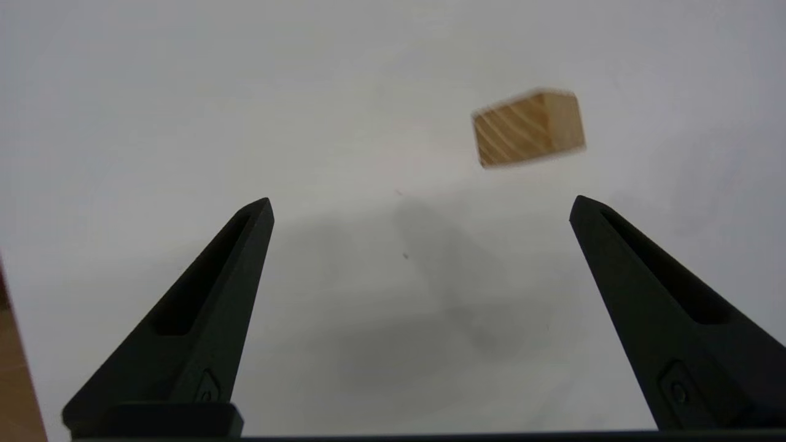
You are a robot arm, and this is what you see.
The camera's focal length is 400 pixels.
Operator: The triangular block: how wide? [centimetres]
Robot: 2.7 centimetres
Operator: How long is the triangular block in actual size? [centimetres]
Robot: 4.9 centimetres
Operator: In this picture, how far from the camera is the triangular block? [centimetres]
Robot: 16.4 centimetres
